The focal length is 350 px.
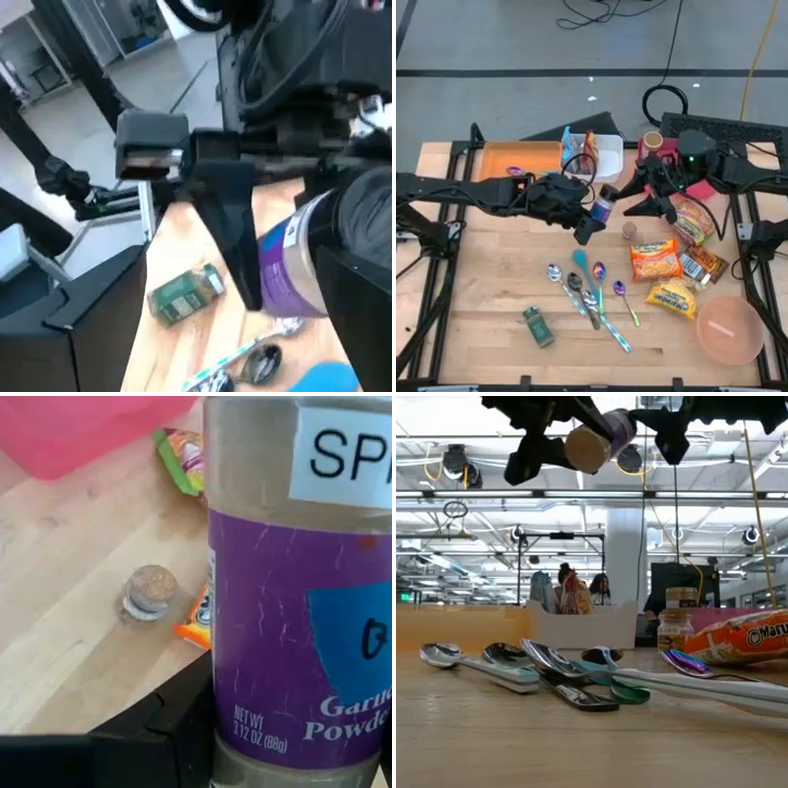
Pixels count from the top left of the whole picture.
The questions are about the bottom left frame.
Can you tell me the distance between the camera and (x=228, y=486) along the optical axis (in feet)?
0.201

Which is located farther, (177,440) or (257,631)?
(177,440)

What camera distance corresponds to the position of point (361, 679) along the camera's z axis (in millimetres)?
63

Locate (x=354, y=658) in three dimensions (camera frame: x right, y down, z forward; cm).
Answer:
(2.9, 1.2, 6.1)

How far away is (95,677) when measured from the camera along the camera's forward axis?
29.8 cm

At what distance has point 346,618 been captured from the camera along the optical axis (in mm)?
59

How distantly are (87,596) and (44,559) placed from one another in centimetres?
4.7

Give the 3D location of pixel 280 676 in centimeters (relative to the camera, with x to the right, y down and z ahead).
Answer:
(1.6, 1.6, 6.5)

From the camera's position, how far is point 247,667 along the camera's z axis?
68 millimetres

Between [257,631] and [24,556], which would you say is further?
[24,556]

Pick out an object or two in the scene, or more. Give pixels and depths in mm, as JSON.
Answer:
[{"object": "garlic powder jar", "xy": [322, 585], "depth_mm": 57}]

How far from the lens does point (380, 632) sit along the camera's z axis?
6.0 cm

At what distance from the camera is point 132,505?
1.223 ft

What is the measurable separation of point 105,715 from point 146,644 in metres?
0.066

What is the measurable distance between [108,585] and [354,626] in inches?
11.49

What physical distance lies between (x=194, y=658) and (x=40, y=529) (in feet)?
0.572

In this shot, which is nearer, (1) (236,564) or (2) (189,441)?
(1) (236,564)

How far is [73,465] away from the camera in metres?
0.349
